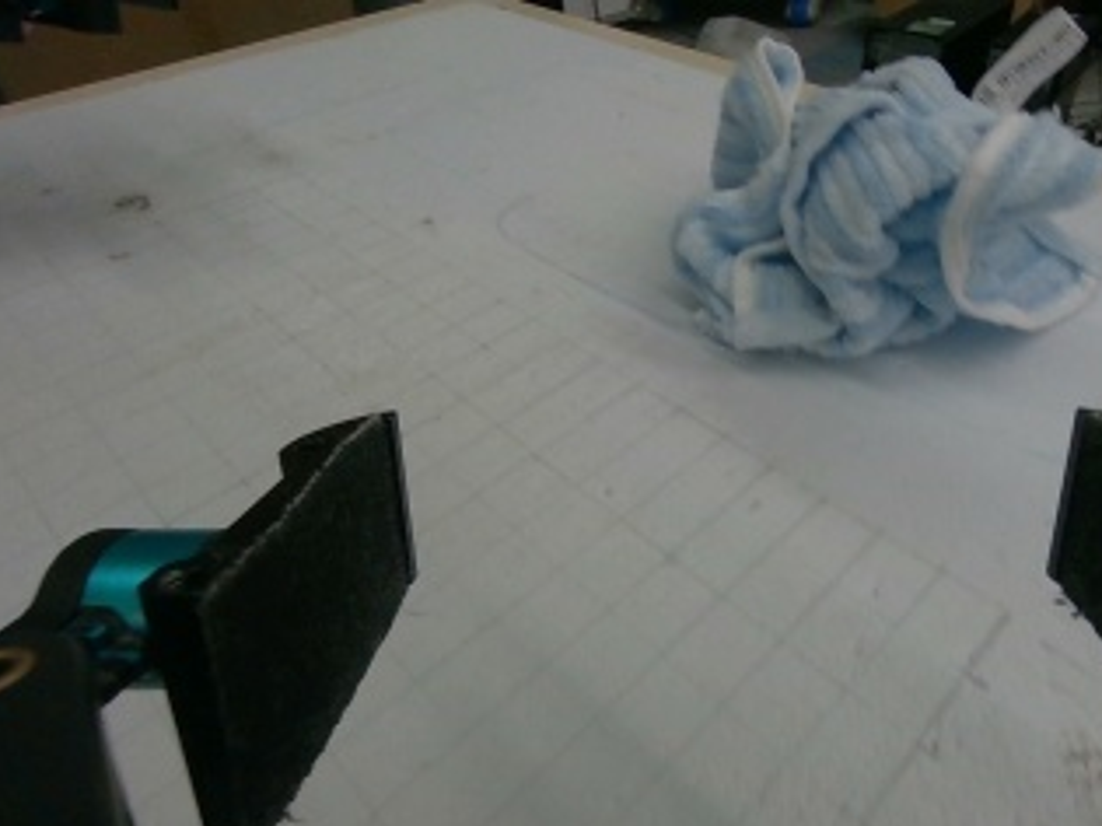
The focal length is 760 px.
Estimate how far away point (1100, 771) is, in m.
0.17
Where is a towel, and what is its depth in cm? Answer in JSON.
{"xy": [886, 201], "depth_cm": 23.0}
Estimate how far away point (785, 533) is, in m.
0.22
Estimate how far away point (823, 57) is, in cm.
218.1
